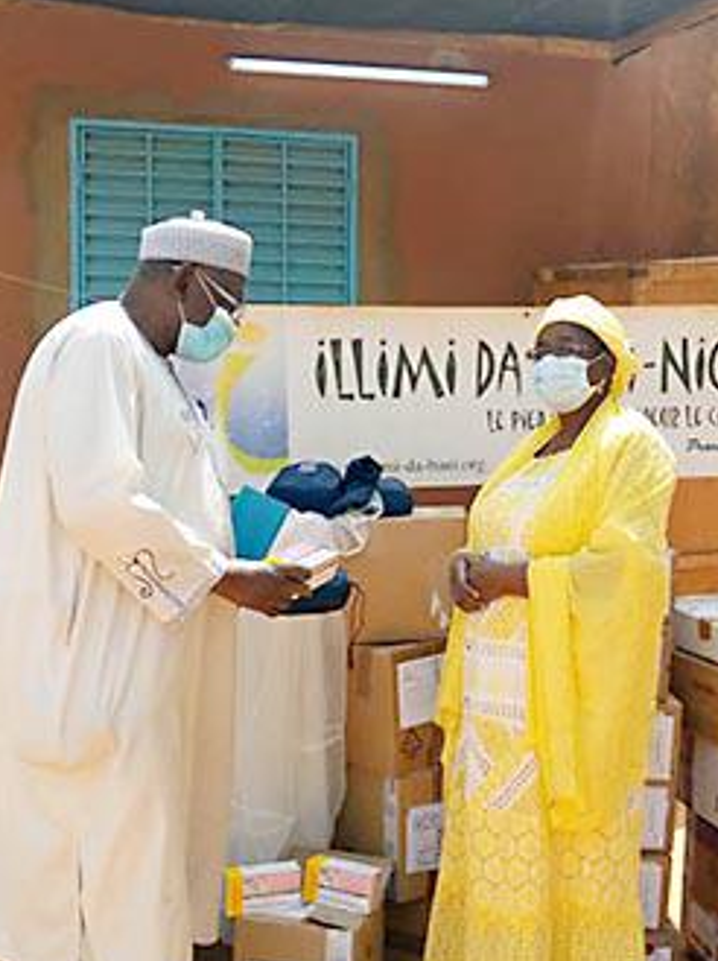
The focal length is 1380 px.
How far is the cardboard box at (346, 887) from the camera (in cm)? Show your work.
Opposite edges: (303, 881), (389, 881)
Actual size ≈ 21.1 cm
Size in the image = 389 − 303 = 86 px
Distance from the camera = focal length × actual size / size in the image = 1380 × 21.1 / 86 = 338.6 cm
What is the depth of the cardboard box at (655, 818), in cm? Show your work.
Opposite edges: (659, 784), (656, 852)
Actual size ≈ 18.2 cm
Size in the image = √((659 − 656)² + (852 − 784)²) = 68 px
Distance from the camera = focal length × actual size / size in the image = 1380 × 18.2 / 68 = 369.4 cm
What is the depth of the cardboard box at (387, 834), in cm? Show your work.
Opposite edges: (395, 774), (395, 903)
Actual size ≈ 34.7 cm
Size in the image = 903 − 774 = 129 px
Distance from the camera = focal length × actual size / size in the image = 1380 × 34.7 / 129 = 371.2 cm
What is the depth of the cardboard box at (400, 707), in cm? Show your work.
Opposite edges: (394, 642), (394, 775)
Actual size ≈ 35.4 cm
Size in the image = 775 − 642 = 133 px
Distance from the camera = focal length × actual size / size in the image = 1380 × 35.4 / 133 = 367.3 cm
